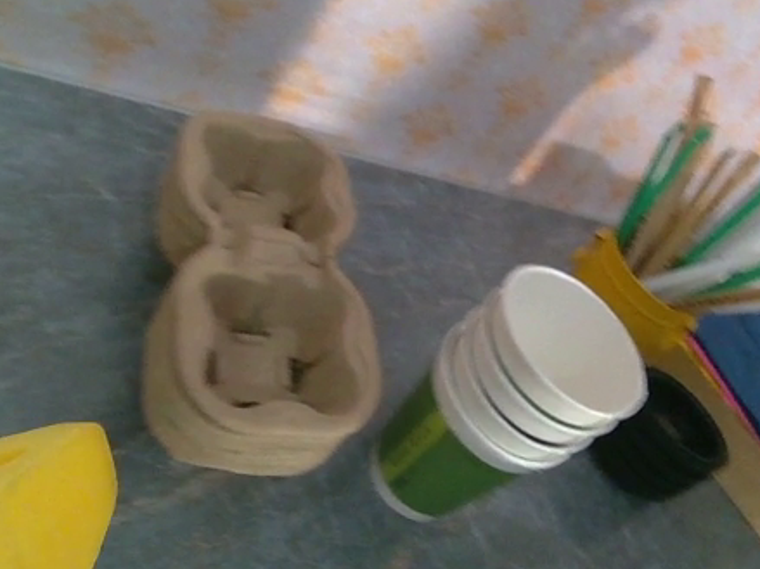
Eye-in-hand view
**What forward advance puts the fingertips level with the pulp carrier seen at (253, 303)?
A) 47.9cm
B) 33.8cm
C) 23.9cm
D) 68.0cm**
C) 23.9cm

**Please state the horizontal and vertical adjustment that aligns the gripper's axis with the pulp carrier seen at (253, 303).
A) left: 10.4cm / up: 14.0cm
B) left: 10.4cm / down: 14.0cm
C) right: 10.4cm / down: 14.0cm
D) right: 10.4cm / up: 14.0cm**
B) left: 10.4cm / down: 14.0cm

